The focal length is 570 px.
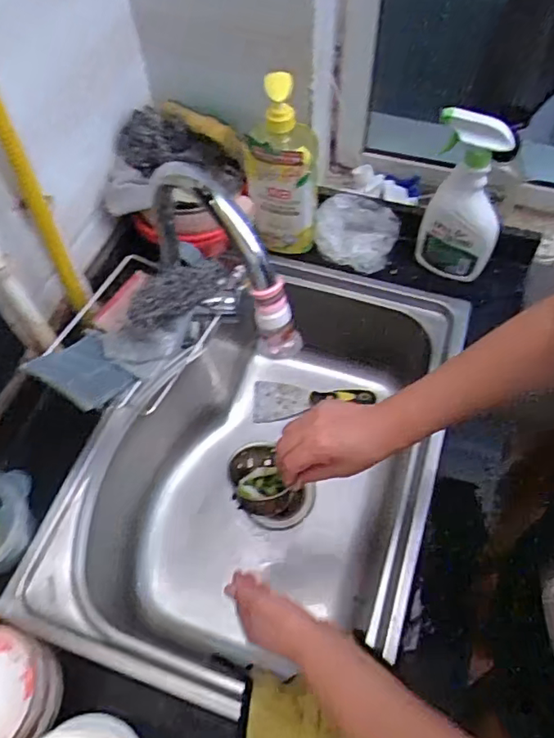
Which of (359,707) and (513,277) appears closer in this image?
(359,707)

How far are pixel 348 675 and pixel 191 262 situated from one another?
18.24 inches

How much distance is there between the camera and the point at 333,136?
37.88 inches

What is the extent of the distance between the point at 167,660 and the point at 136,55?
0.753 m

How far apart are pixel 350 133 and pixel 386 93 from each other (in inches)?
3.34

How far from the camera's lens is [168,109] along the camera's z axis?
78.5cm

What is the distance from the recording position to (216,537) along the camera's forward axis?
3.033ft

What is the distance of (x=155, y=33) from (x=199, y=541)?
0.740m

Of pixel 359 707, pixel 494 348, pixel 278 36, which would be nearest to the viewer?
pixel 359 707

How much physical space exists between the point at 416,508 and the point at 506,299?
0.362m

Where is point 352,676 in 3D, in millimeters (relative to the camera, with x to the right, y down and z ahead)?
(57, 232, 437)

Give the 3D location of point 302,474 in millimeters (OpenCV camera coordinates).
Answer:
(25, 103, 563)

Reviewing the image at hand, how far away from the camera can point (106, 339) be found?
0.641 m

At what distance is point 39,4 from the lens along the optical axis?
638mm

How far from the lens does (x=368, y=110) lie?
945 millimetres

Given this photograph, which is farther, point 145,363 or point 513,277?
point 513,277

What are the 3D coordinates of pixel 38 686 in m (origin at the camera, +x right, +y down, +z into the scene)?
(-0.220, 0.291, 0.531)

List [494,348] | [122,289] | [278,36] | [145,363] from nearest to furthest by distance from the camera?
1. [494,348]
2. [145,363]
3. [122,289]
4. [278,36]

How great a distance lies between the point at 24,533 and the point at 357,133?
0.805 m

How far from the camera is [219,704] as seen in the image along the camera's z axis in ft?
1.914

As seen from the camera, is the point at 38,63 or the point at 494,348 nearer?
the point at 494,348

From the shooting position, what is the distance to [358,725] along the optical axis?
39.8cm

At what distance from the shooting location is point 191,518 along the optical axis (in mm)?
922
